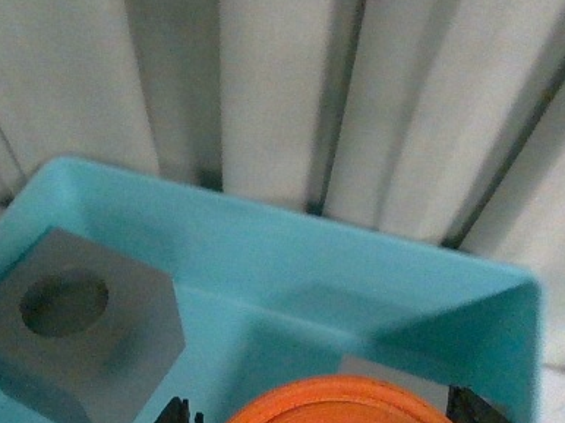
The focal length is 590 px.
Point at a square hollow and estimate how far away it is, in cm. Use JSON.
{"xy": [78, 334], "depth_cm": 31.4}
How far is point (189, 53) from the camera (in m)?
0.307
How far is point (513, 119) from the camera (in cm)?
26.5
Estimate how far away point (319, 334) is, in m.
0.408
